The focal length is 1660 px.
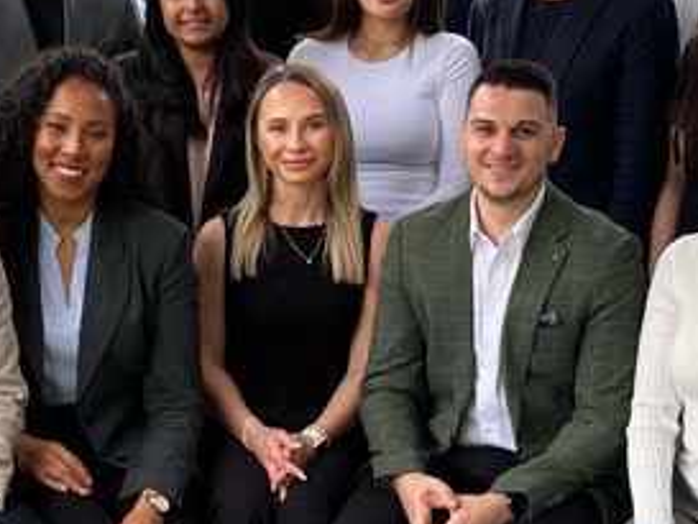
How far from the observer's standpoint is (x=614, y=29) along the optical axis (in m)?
3.97

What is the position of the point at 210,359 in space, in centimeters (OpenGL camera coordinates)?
(-30, -21, -356)

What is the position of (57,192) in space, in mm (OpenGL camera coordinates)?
(-601, 142, -3379)

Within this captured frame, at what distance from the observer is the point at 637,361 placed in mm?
3274

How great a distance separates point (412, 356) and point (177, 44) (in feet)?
3.41

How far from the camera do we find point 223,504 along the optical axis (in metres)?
3.31

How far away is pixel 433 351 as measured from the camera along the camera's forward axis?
340 centimetres

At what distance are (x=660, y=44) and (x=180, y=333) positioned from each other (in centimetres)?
139

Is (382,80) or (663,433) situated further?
(382,80)

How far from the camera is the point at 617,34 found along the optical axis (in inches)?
156

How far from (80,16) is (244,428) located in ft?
3.78

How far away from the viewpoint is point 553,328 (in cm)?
334

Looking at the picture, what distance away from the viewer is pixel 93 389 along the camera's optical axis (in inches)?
133

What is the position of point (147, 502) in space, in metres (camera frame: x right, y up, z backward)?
(-0.39, -0.47, -3.21)

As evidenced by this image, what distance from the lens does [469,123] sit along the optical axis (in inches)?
132

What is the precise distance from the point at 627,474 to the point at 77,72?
4.40 feet

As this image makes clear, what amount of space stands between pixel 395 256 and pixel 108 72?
2.30 ft

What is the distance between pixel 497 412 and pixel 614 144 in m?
0.95

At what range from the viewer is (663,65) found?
400cm

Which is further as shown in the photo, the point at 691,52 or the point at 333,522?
the point at 691,52

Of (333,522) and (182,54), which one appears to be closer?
(333,522)
